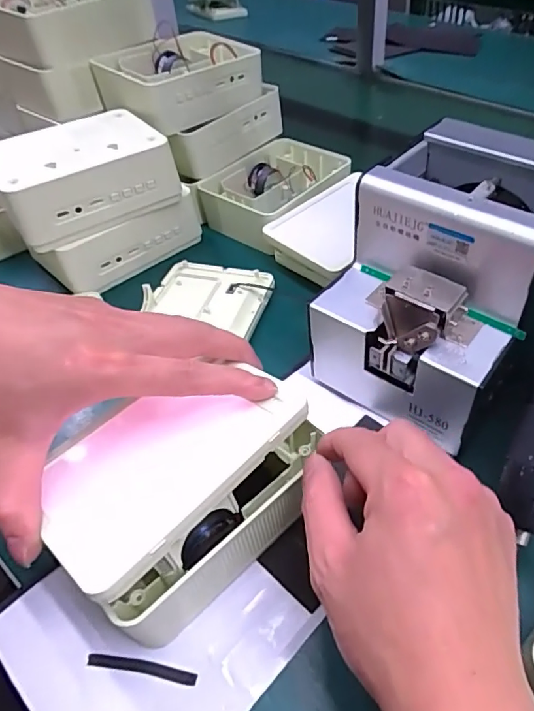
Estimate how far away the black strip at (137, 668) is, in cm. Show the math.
Edges: (87, 656), (197, 679)
Real size ~ 5.7 cm
Size in the image = sqrt((197 - 87)**2 + (679 - 656)**2) = 112 px
Focal length ~ 500 px
Distance from the camera = focal length * real size / size in the image = 500 * 5.7 / 112 = 25.4 cm
